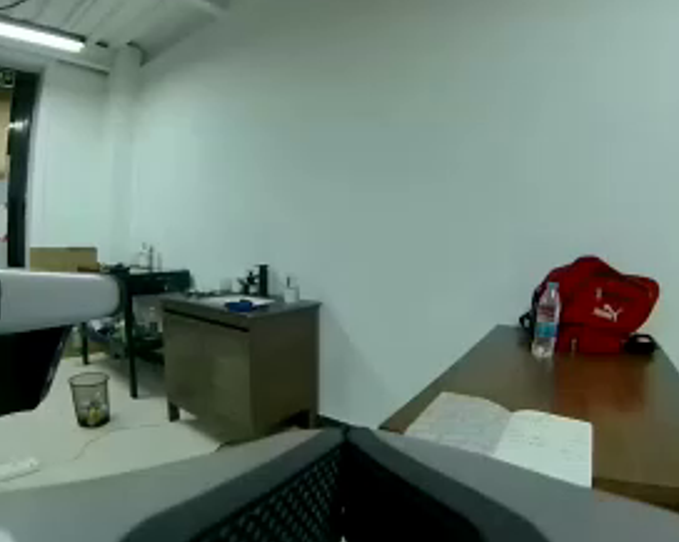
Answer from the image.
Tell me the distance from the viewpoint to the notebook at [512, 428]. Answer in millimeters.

Somewhere near 595 millimeters.

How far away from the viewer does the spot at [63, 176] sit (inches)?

It's about 114.6 inches away.

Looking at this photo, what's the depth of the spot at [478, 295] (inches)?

It's 57.4 inches away.

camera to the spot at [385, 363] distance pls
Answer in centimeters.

The camera is 171.7 centimeters from the spot at [385, 363].

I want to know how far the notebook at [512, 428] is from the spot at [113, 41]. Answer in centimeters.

Straight line: 402.1 centimeters.

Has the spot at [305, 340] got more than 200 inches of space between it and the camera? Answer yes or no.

No

